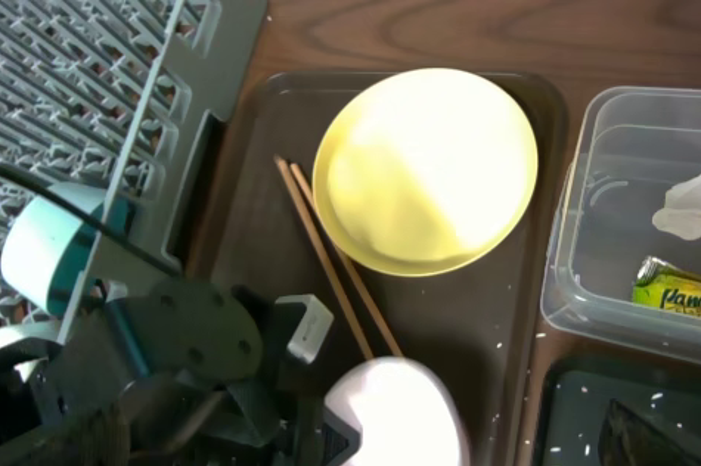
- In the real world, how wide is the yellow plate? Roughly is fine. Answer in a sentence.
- The yellow plate has a width of 19 cm.
